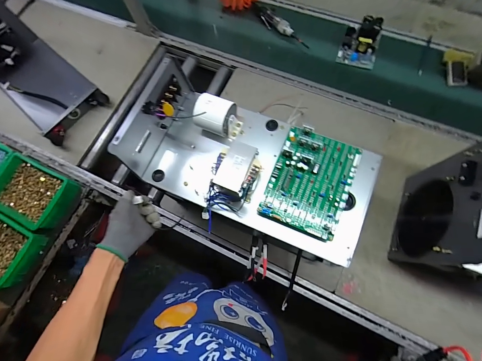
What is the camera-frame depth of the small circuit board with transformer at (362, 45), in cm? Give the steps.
Edge pixels: (367, 14), (354, 66)
True span parallel to the image plane ≈ 19.7 cm
Span in the image = √((367 - 354)² + (66 - 14)²) = 54 px
Focal length ≈ 240 px
Distance from the camera = focal length × true span / span in the image = 240 × 19.7 / 54 = 87.6 cm
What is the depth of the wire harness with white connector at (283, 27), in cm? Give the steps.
Edge pixels: (258, 11), (309, 48)
True span parallel to the image plane ≈ 25.0 cm
Span in the image = √((309 - 258)² + (48 - 11)²) = 63 px
Distance from the camera = focal length × true span / span in the image = 240 × 25.0 / 63 = 95.2 cm
